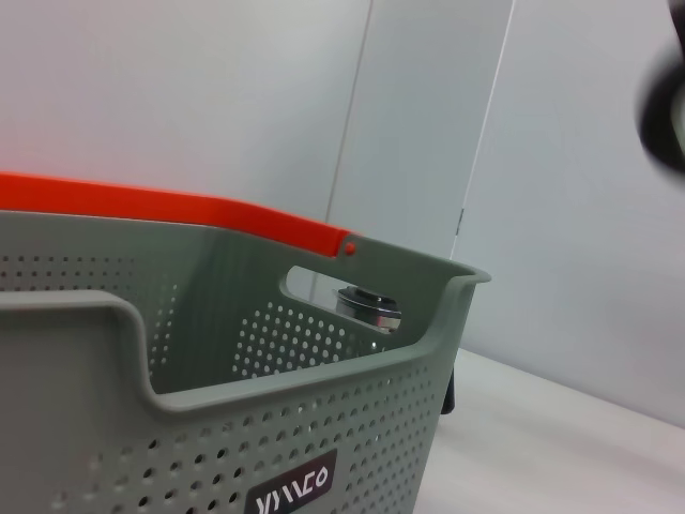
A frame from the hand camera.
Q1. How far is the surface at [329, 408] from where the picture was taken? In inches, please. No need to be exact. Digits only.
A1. 11

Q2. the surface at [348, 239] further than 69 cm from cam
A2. No.

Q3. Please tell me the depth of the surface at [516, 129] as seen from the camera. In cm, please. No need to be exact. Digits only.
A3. 97

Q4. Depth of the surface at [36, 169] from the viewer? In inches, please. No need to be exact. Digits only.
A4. 17

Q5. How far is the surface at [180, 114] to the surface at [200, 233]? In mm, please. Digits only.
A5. 96

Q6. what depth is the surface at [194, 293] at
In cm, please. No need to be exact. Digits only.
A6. 53

